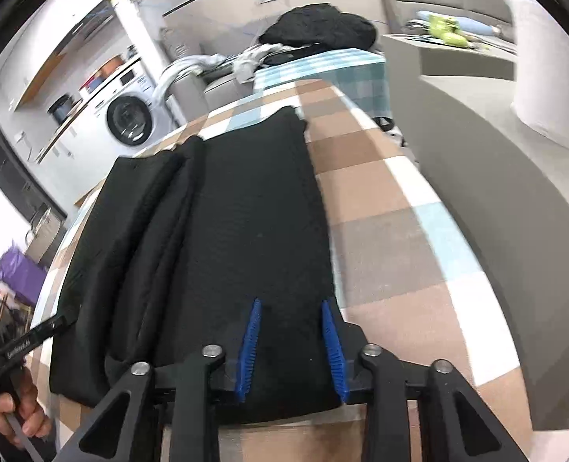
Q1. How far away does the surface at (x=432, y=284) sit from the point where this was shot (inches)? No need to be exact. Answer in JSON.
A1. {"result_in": 5}

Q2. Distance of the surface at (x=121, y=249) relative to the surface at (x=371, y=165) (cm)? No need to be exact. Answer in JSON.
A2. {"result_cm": 25}

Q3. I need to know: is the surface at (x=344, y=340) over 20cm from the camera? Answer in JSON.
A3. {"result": false}

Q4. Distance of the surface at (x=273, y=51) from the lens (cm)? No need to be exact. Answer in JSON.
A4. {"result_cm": 126}

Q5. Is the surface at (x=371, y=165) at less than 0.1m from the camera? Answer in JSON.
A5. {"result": false}

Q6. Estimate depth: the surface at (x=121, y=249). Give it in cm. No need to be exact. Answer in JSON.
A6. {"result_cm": 19}

